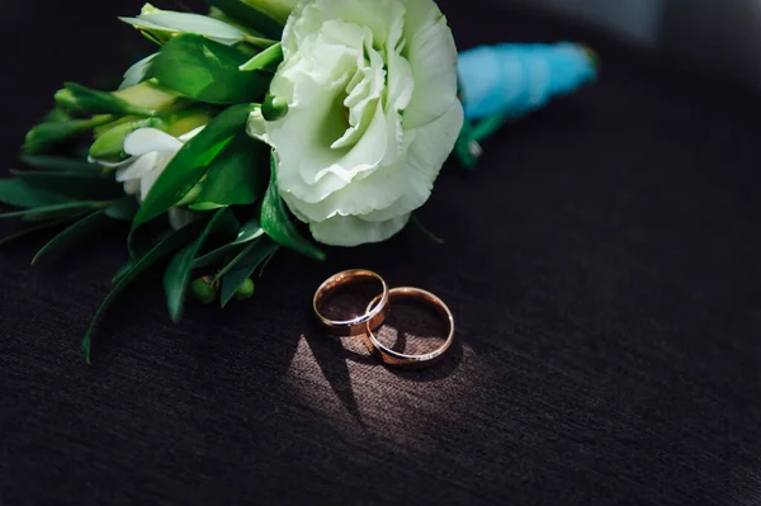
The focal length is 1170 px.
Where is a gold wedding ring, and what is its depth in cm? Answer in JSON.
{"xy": [401, 356], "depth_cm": 26.9}
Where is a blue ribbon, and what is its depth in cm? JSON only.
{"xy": [520, 76], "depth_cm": 34.1}
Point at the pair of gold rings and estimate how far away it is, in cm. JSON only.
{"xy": [379, 316], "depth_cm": 27.9}
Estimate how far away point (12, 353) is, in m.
0.264
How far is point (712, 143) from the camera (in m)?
0.356
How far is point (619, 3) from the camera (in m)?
0.432
